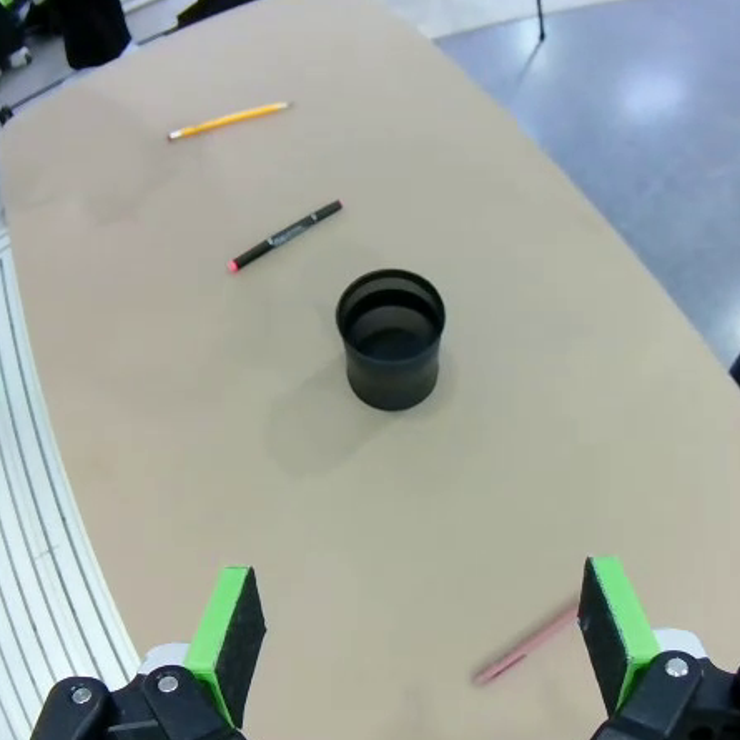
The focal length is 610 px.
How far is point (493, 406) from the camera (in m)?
0.531
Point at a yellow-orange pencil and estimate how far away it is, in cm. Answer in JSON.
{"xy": [275, 107], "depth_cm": 66.4}
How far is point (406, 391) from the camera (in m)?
0.494
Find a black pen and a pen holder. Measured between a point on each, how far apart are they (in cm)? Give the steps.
Black pen: pixel (335, 207), depth ≈ 60.2 cm
Pen holder: pixel (389, 311), depth ≈ 51.7 cm
Difference in the image plane ≈ 13.9 cm
Depth difference = 60.2 − 51.7 = 8.5 cm
Distance = √(difference in the image plane² + depth difference²) = √(13.9² + 8.5²) = 16.3 cm
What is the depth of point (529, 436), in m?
0.521
